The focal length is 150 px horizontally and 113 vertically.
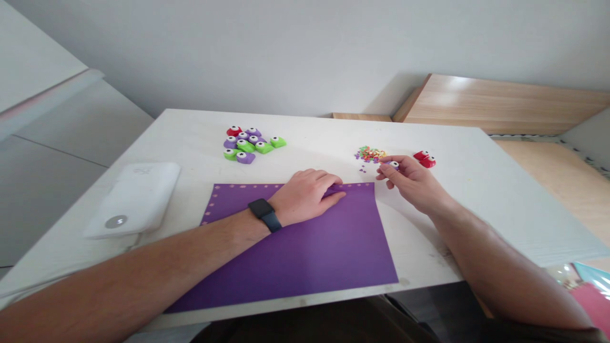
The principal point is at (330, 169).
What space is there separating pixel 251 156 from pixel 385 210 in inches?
12.13

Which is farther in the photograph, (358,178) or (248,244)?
(358,178)

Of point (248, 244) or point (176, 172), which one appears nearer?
point (248, 244)

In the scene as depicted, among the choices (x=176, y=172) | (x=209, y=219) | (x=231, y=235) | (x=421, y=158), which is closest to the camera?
(x=231, y=235)

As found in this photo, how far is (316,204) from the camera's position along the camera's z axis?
234mm

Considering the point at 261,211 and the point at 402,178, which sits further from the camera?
the point at 402,178

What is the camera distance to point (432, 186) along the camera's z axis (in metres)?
0.221

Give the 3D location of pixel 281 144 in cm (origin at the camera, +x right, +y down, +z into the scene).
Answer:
(-11.3, -7.6, 34.3)

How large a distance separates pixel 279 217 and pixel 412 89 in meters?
1.023

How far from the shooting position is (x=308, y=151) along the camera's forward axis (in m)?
0.354

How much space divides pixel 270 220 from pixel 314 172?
0.118 meters

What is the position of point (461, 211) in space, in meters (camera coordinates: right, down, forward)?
(0.186, 0.079, 0.210)

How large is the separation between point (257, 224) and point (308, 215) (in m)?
0.072

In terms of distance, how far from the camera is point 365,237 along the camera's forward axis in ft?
0.821

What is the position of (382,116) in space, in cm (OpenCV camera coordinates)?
(34.5, -46.4, 99.1)

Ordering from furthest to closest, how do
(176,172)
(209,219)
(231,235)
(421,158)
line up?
1. (421,158)
2. (176,172)
3. (209,219)
4. (231,235)

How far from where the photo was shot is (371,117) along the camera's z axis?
0.989 meters

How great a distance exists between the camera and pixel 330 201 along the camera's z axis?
0.854 feet

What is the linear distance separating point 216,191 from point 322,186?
19.2cm

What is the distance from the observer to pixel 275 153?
0.335 meters

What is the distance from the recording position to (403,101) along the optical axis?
33.84 inches

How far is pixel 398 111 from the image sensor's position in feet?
2.995

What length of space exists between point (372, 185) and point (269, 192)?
0.658 feet
